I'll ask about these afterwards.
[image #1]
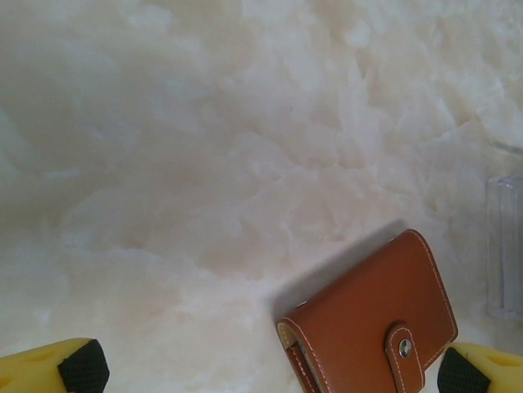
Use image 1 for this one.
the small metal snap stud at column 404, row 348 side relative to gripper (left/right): right
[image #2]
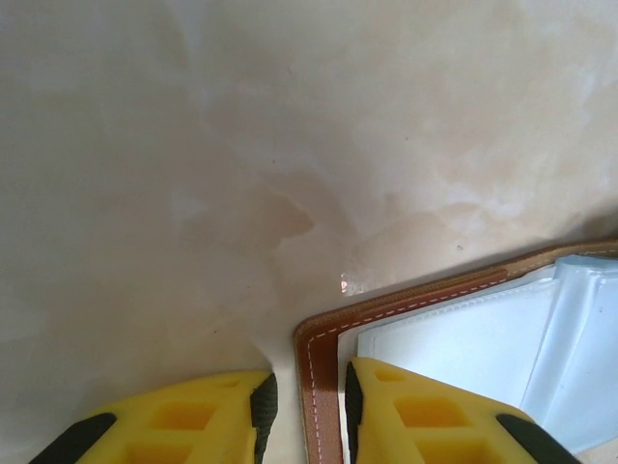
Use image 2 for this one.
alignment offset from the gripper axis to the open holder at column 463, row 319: 42 millimeters to the right / 7 millimeters up
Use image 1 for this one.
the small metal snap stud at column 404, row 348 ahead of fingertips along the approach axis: 75 millimeters
